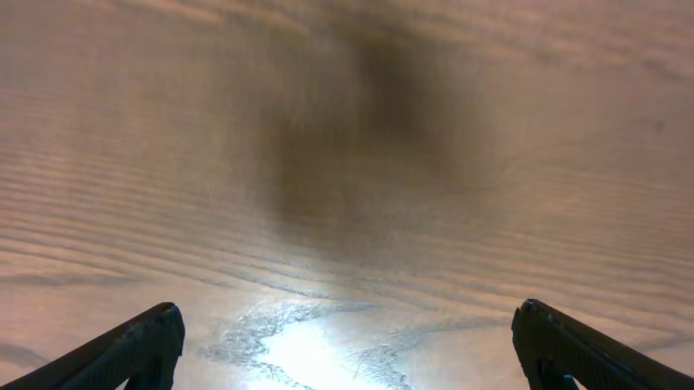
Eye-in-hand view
how far is point (x=132, y=232) from point (x=59, y=222) in real life
In millimetres, please. No need to be exact. Don't use digits.
=> forty-eight millimetres
Kindly provide the distance between point (x=298, y=146) and point (x=210, y=275). In millimetres, please. No need to be exact. Don't use digits.
=> one hundred two millimetres
Checking: how far is point (x=210, y=275) from my camera right now? In millimetres, please. No need to be exact. Don't use digits.
=> two hundred twenty-seven millimetres
Can you tell how far point (x=60, y=124) is from the camera? In millimetres, please. No need to be exact. Don't use digits.
=> two hundred thirty-two millimetres
Point (x=141, y=337) and point (x=132, y=232): which one is nearer to the camera?
=> point (x=141, y=337)
At what distance from the camera does point (x=59, y=222) appear? In millimetres, please. No need to be exact. Don't use digits.
=> two hundred twenty-seven millimetres
Depth reading at point (x=298, y=146)? In millimetres, please. No need to be exact. Don't use digits.
=> two hundred thirty-seven millimetres
Does point (x=411, y=181) sit beyond the 400 millimetres mark from the camera? (yes/no)
=> no
